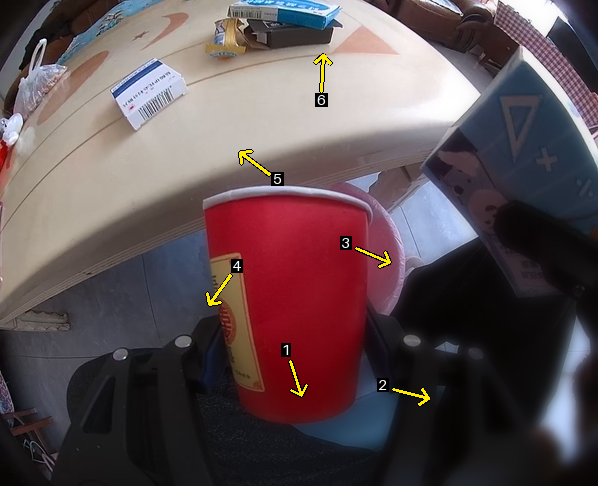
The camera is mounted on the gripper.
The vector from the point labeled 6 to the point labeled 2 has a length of 276 mm.
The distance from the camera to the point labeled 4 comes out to 559 mm.
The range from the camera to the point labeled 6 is 183 mm.
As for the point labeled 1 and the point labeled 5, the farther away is the point labeled 5.
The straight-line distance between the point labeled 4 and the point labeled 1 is 559 mm.
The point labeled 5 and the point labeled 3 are 296 mm apart.
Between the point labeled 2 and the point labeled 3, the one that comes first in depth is the point labeled 2.
